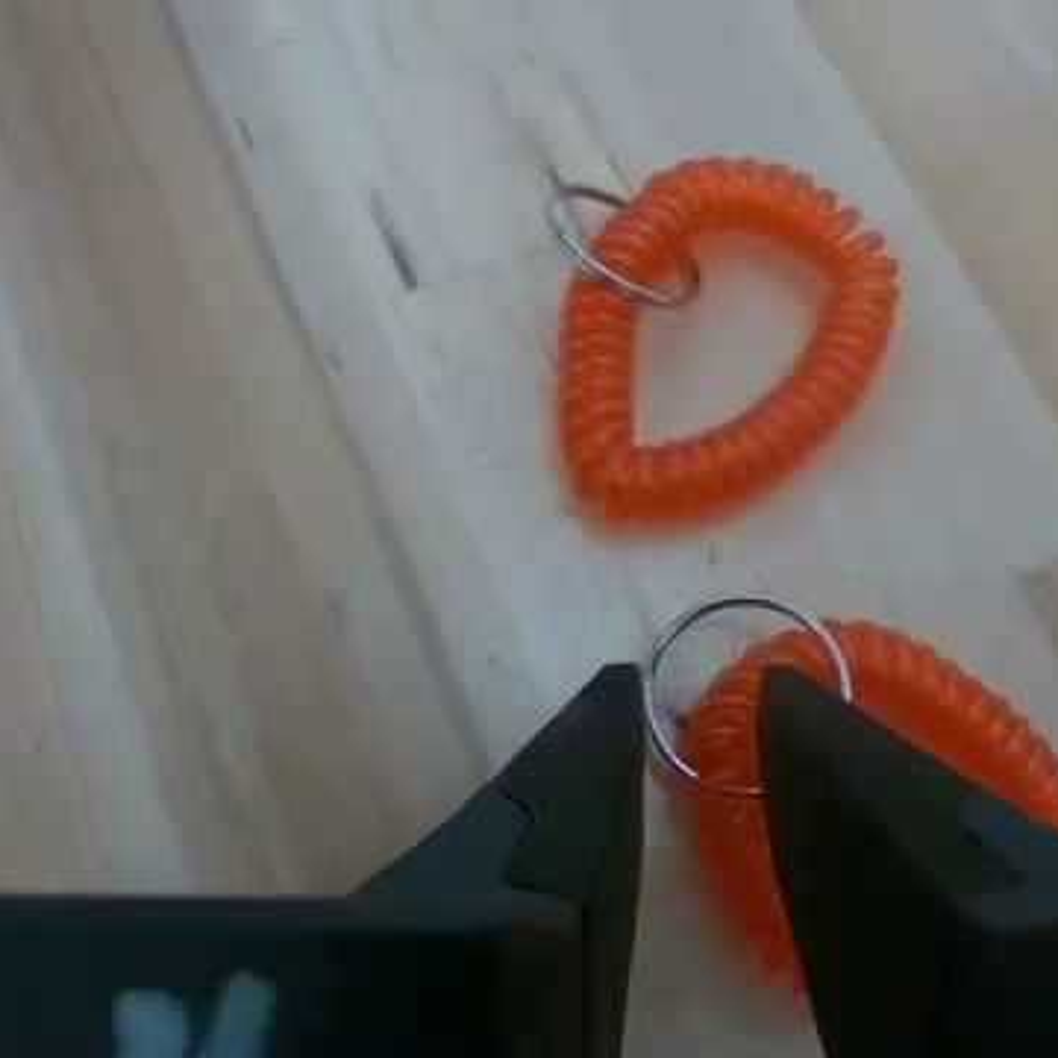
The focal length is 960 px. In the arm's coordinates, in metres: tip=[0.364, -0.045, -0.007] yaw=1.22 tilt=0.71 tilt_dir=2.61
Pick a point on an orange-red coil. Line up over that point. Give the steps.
Orange-red coil: pixel (680, 480)
Spot straight below the gripper: (687, 709)
Gap right in the image ≈ -0.001 m
Gap up in the image ≈ 0.029 m
Image right, in the arm's axes = (cos(yaw), sin(yaw)) = (cos(1.22), sin(1.22)) = (0.344, 0.939)
Image up, in the arm's axes = (-sin(yaw), cos(yaw)) = (-0.939, 0.344)
Move = gap right × image right + gap up × image up = -0.001 × (0.344, 0.939) + 0.029 × (-0.939, 0.344) = (-0.028, 0.009) m
Goal = tip + move = (0.364, -0.045) + (-0.028, 0.009) = (0.336, -0.036) m
Length of the move = √((-0.028)² + 0.009²) = 0.029 m
Lined up before the move (within 0.02 m)? 0.029 ≥ 0.02, so no
